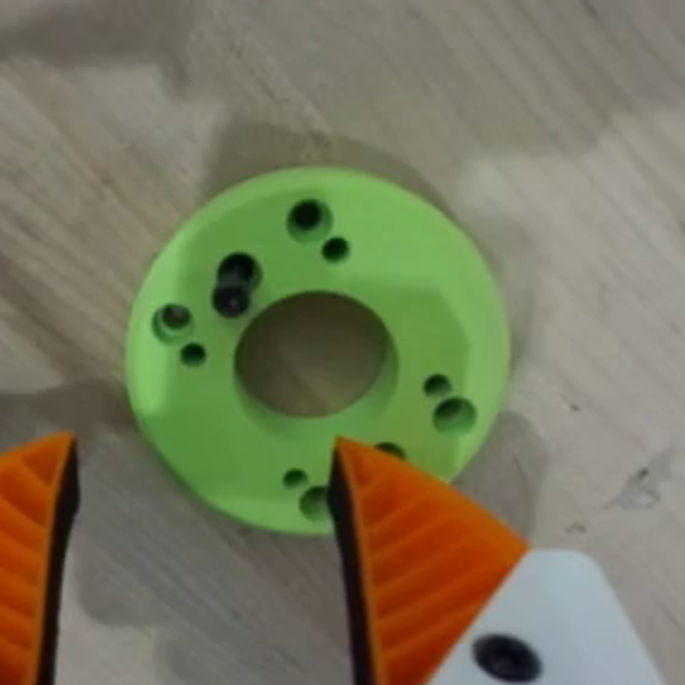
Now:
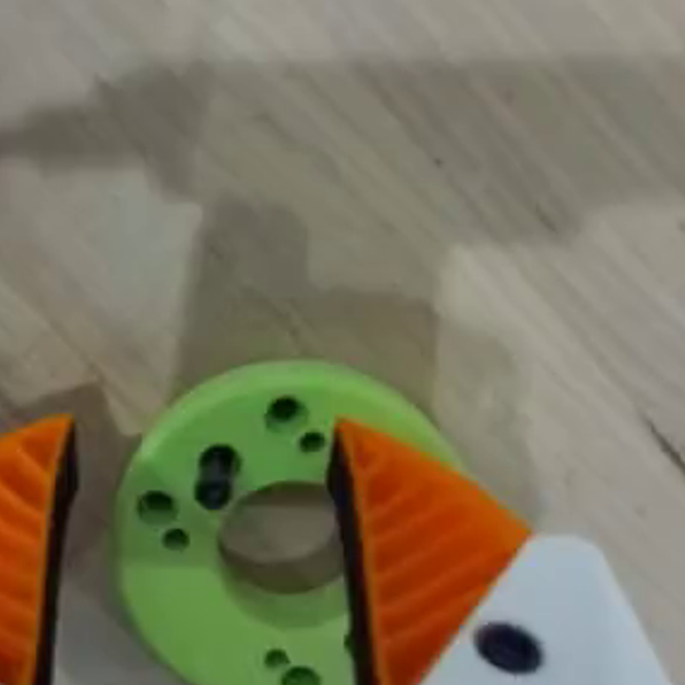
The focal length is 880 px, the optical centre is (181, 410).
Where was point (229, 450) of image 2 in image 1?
[249, 258]
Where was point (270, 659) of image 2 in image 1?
[288, 479]
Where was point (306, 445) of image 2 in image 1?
[329, 254]
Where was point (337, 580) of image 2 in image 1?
[358, 402]
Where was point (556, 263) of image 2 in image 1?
[598, 55]
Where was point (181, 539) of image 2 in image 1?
[198, 354]
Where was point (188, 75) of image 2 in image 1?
out of view
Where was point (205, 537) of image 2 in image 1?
[223, 349]
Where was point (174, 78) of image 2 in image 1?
out of view
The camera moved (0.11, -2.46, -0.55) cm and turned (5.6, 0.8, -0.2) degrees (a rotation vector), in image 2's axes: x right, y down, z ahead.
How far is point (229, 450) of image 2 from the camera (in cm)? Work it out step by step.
In image 1: (249, 258)
Lens distortion: small
With the camera's turn undone = (249, 258) rotated by (-5.6, -0.8, 0.2) degrees = (236, 346)
Parallax in y = 346 - 450 = -104 px
Pixels from centre = 346 - 410 = -64 px
Depth = (focal length · move down - pixels from centre · move ahead) / parallax = (880 · (-2.46) - (-64) · (-0.55)) / (-104) = (-2164.8 - 35.2) / (-104) = -2200 / (-104) = 21.2 cm
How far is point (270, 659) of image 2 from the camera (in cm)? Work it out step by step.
In image 1: (288, 479)
Lens distortion: small
With the camera's turn undone = (288, 479) rotated by (-5.6, -0.8, 0.2) degrees = (276, 567)
Parallax in y = 567 - 659 = -92 px
Pixels from centre = 567 - 410 = 157 px
Depth = (focal length · move down - pixels from centre · move ahead) / parallax = (880 · (-2.46) - 157 · (-0.55)) / (-92) = (-2164.8 - (-86.35)) / (-92) = -2078.45 / (-92) = 22.6 cm
